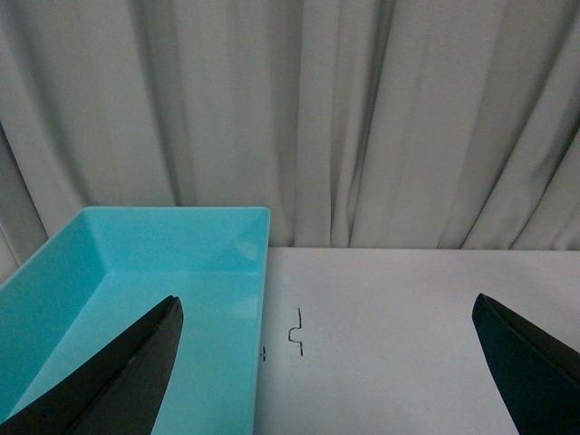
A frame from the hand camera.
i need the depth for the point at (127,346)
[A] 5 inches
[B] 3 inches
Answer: B
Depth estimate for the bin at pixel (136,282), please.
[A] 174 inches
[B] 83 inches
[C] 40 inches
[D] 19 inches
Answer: D
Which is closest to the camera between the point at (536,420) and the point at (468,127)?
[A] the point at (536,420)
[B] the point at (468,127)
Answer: A
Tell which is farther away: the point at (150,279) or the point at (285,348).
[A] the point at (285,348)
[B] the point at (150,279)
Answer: B
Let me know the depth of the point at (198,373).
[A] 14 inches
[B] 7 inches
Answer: A
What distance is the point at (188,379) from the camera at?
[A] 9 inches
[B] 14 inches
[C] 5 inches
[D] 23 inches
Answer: B
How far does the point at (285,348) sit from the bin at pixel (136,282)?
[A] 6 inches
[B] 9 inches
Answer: B
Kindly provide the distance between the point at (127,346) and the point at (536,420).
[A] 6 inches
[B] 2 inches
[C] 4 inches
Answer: C
